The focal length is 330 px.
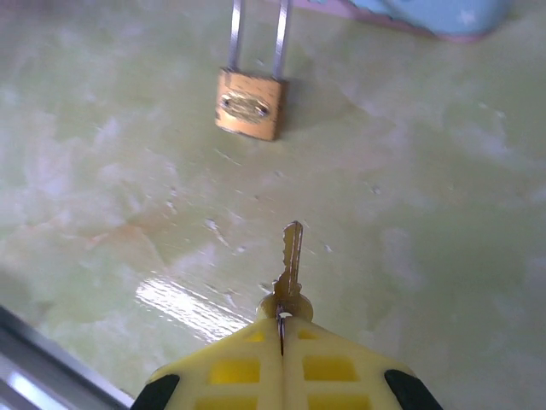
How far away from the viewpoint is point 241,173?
6.12 inches

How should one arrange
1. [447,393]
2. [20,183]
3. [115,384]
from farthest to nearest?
[20,183], [115,384], [447,393]

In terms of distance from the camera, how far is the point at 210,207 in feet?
0.517

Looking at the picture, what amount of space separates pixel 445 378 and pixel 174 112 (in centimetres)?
16.8

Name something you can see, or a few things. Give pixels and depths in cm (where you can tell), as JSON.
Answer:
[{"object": "padlock", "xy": [249, 104], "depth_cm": 13.9}, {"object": "key", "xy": [290, 265]}, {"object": "table", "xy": [426, 213], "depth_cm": 13.3}]

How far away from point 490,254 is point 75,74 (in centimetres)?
22.7

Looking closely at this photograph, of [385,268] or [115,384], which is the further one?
[115,384]

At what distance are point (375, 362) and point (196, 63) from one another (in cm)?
15.8

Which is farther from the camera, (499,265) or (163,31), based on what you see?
(163,31)

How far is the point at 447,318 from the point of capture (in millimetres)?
127

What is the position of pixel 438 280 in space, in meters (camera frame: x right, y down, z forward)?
(0.064, 0.029, 0.129)

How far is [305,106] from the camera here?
0.151 metres

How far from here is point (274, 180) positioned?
15.1 centimetres

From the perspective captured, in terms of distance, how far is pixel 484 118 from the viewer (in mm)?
131

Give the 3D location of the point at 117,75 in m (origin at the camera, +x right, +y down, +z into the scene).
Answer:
(-0.087, -0.071, 0.181)

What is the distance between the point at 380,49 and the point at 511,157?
7.0 cm

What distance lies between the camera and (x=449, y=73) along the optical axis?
5.39 inches

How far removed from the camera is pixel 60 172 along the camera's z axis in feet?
0.602
